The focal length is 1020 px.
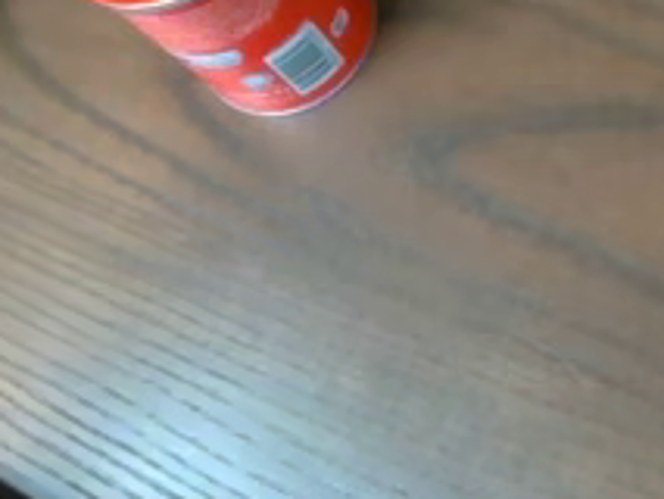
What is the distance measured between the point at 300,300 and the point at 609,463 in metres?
0.105

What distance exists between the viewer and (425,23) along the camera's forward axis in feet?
1.102

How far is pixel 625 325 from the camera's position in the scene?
0.988 feet

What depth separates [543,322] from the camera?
12.15 inches

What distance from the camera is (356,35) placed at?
1.066ft

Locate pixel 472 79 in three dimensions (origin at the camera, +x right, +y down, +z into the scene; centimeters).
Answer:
(4.6, -5.6, 32.8)

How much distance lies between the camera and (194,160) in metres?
0.353

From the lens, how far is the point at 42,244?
14.40 inches

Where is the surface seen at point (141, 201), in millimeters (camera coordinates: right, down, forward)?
(-67, -17, 357)

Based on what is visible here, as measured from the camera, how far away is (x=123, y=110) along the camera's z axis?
14.39 inches

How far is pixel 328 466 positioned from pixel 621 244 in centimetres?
11.2

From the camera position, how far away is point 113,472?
0.342 meters

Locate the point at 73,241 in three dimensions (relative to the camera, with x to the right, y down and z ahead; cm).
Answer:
(-9.3, -0.3, 36.2)

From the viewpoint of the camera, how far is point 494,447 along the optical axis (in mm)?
307

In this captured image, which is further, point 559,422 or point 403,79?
point 403,79

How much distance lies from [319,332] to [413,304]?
32 millimetres

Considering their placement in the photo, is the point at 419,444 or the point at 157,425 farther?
the point at 157,425

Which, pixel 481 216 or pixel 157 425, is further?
pixel 157 425

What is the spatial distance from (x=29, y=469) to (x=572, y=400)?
0.183 meters

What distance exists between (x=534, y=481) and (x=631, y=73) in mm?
126

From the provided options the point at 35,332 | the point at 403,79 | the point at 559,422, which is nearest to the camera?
the point at 559,422

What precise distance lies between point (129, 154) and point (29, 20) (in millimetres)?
76

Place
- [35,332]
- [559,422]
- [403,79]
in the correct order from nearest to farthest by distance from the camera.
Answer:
[559,422]
[403,79]
[35,332]
